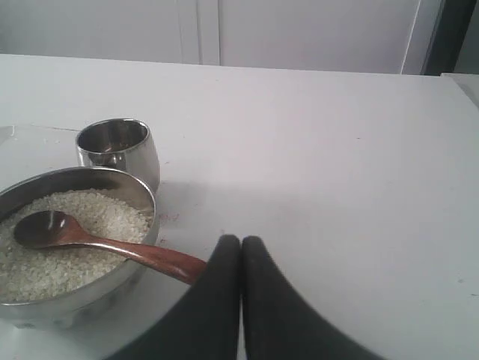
**Question:** Say how far the tool tip is from the bowl near column 112, row 174.
**Answer:** about 9.3 in

**Question:** Forward gap along the approach axis between gripper tips and the spoon near column 112, row 247?
**Answer:** about 4.1 in

**Question:** If the gripper were to line up with the spoon near column 112, row 247, would it shift left or right?
**Answer:** left

